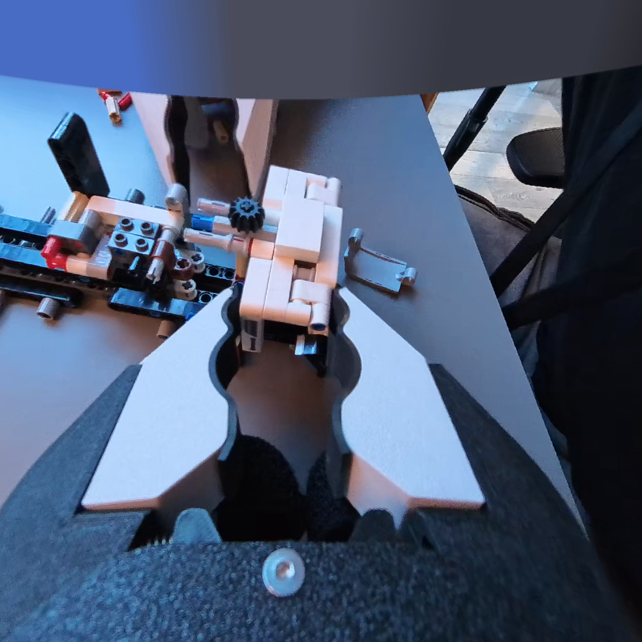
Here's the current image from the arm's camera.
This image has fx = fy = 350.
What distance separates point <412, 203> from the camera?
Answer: About 25.5 centimetres.
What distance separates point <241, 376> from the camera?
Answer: About 16.8 centimetres.
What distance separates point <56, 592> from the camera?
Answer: About 4.7 centimetres.
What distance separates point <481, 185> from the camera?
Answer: About 158.0 centimetres.
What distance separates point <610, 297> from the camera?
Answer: About 21.4 centimetres.
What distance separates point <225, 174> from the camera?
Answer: About 22.8 centimetres.
